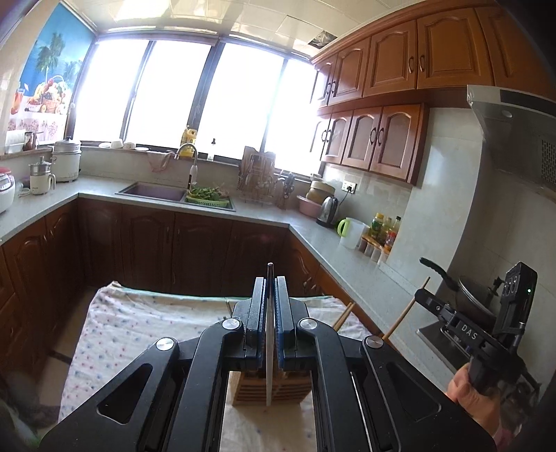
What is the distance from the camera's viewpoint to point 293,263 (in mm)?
1229

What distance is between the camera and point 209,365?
0.163ft

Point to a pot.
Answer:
[474,296]

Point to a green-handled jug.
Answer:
(351, 231)

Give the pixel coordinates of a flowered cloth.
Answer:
(139, 323)

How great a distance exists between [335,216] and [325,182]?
636 mm

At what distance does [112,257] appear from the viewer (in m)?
1.144

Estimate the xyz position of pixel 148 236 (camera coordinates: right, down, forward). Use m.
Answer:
(-0.724, 0.049, 1.170)

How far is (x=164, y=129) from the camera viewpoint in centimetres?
160.3

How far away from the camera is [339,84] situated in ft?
3.983

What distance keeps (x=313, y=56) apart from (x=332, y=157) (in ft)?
3.531

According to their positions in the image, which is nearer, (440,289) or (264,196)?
(440,289)

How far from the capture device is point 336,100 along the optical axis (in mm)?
1247

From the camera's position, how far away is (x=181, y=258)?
50.39 inches

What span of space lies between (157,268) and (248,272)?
2.020 ft

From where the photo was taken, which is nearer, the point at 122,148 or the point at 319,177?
the point at 122,148

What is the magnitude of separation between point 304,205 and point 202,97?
4.306ft

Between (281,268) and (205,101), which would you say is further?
(205,101)

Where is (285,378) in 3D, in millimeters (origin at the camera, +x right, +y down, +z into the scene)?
(27, 233, 273)

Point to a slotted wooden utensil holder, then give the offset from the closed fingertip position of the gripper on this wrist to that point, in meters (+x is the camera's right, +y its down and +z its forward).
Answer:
(295, 391), offset (0.051, 0.256, 0.168)

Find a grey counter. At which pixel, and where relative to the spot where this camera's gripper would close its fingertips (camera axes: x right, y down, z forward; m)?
[334,250], offset (0.350, 0.084, 0.956)

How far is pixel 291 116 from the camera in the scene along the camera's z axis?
1.847 meters

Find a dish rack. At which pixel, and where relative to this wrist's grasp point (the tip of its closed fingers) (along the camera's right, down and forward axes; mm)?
(259, 181), offset (-61, -388, 1462)
